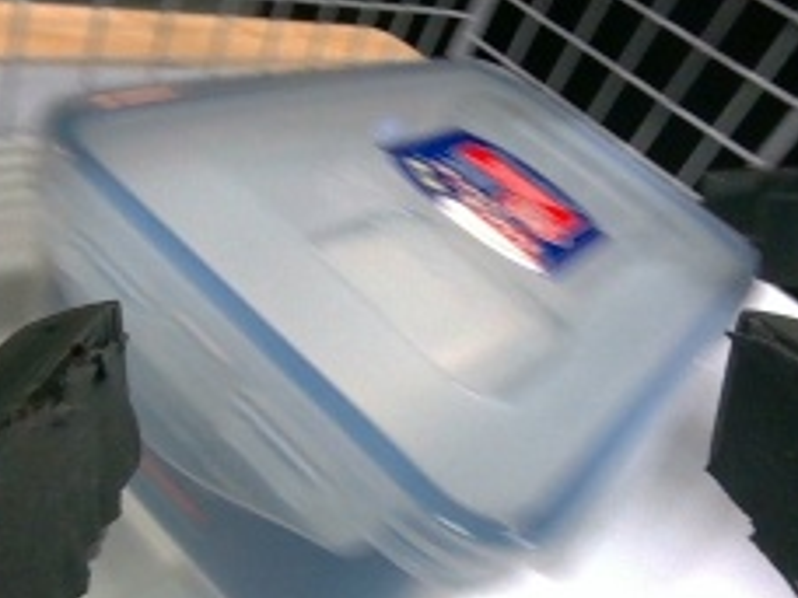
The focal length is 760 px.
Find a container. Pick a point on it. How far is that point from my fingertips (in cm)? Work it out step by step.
Where the fingertips would meet: pixel (418, 376), depth ≈ 11.4 cm
Container: pixel (383, 326), depth ≈ 13.7 cm
Ahead = object depth - fingertip depth = 13.7 - 11.4 = 2.3 cm
Right of the fingertips ≈ -0.4 cm
Down from the fingertips ≈ -0.7 cm
Straight-line distance = sqrt(ahead^2 + right^2 + down^2) = sqrt(2.3^2 + (-0.4)^2 + (-0.7)^2) = 2.4 cm
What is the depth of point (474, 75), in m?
0.250
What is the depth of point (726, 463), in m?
0.095
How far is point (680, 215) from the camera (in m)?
0.229
